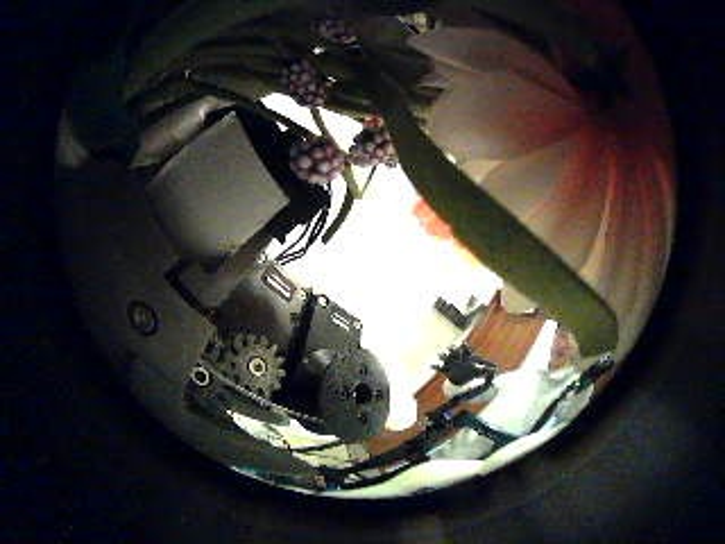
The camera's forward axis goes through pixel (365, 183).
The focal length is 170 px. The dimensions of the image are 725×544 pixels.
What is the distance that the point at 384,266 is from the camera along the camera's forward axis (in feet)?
3.851

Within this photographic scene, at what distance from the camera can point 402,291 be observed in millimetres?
1123

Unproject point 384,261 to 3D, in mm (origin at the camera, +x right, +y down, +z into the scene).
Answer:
(138, 570, 1186)

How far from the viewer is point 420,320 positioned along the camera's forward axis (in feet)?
3.473

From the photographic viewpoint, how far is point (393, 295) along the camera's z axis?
1.108 metres

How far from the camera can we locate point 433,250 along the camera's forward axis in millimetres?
1255

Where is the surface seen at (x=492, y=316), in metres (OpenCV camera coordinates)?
(1.044, 1.083, 0.941)

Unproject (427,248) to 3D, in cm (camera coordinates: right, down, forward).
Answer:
(48.6, 50.5, 125.5)

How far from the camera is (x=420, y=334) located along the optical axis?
1.019m

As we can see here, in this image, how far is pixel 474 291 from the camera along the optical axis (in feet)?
3.837

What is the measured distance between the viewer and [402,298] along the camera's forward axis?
1.106 meters

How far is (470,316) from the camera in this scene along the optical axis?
3.392 feet
